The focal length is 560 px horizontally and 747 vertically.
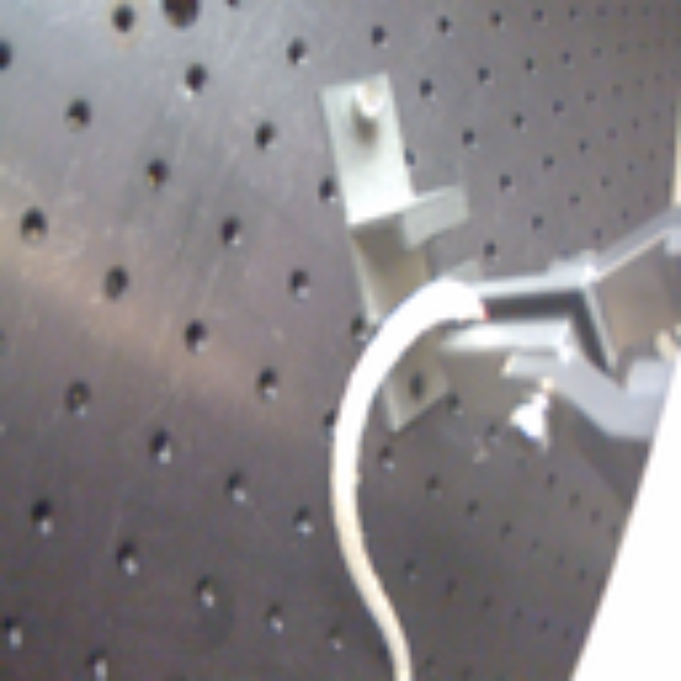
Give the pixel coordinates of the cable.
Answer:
(348,465)

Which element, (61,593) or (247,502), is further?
(247,502)

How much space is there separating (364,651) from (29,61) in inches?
6.52

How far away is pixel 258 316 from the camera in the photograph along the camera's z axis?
0.153 m

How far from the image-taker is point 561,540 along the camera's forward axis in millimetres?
243

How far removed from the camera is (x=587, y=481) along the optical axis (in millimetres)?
255

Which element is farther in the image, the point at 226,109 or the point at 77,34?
the point at 226,109

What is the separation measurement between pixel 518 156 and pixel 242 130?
12.3 centimetres

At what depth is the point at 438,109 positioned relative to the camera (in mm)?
192

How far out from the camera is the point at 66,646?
0.401 ft

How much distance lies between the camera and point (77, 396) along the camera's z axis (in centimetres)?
13.1

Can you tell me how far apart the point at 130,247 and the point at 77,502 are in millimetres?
50

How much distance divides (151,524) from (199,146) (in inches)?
2.98

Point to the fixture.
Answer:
[385,199]

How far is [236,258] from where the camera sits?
0.149 metres

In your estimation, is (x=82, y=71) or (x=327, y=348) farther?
(x=327, y=348)

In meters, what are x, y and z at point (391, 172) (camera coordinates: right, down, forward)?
(0.015, -0.041, 0.176)

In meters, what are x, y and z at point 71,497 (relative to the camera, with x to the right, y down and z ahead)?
(-0.067, 0.028, 0.124)

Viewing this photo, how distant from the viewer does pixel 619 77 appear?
0.277 m
